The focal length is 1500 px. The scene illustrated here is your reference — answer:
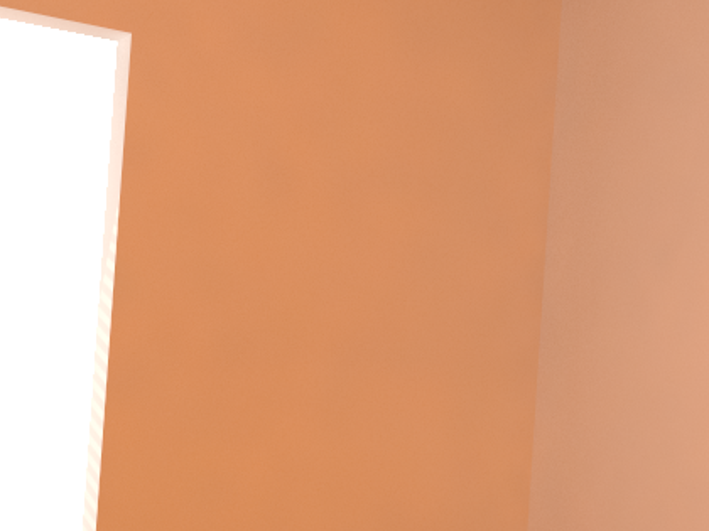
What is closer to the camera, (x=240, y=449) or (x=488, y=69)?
(x=240, y=449)

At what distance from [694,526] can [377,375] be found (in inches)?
33.9

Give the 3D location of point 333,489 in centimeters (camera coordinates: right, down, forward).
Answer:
(-5, 54, 356)

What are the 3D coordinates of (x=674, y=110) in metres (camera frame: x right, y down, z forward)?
(0.74, -0.36, 3.49)

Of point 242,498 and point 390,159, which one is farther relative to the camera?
point 390,159

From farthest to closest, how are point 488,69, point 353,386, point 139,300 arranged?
point 488,69
point 353,386
point 139,300

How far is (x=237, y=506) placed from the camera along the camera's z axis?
3445 mm

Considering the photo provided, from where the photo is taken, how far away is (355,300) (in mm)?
3624

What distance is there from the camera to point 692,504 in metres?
3.25

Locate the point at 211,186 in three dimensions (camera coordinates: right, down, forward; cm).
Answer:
(-32, -18, 347)

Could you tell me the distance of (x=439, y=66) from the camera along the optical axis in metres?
3.78

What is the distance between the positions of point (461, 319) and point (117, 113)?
98cm

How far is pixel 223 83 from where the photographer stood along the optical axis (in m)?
3.50

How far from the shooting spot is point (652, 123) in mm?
3554

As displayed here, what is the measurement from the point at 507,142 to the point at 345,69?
0.48m

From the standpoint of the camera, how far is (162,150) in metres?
3.43

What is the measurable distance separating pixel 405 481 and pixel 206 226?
79 cm

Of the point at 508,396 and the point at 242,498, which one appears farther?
the point at 508,396

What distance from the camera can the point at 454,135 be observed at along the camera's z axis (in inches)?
149

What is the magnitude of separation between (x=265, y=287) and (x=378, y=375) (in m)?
0.36

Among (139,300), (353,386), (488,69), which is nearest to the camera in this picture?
(139,300)

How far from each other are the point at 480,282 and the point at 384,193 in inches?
13.6

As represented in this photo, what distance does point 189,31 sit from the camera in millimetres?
3476
